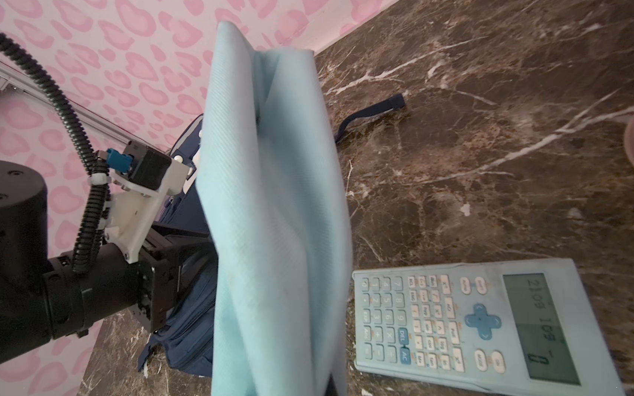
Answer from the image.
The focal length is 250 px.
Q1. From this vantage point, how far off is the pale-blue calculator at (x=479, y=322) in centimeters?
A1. 19.3

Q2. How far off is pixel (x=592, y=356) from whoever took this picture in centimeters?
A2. 16.2

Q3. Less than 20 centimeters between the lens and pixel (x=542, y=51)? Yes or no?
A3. No.

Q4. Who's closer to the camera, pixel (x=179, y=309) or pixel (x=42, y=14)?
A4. pixel (x=179, y=309)

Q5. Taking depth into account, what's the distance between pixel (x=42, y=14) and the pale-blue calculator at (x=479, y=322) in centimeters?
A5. 84.9

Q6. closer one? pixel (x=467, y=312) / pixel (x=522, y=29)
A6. pixel (x=467, y=312)

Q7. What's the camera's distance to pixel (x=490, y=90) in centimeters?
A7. 26.7

